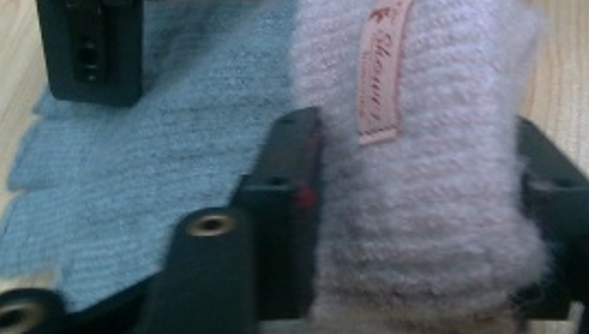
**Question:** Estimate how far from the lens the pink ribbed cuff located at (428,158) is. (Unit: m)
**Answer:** 0.079 m.

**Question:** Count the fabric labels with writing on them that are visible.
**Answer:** There is one fabric label with writing on it.

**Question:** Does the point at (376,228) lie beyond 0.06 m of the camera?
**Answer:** Yes.

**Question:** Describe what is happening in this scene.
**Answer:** A black gripper has its jaws on either side of a fuzzy, pale pink knitted item. A blue-grey knitted item lies beside it on a light wood-grain surface, and another black mechanical part is visible at the upper left.

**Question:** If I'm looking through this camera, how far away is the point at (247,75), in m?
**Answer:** 0.129 m.

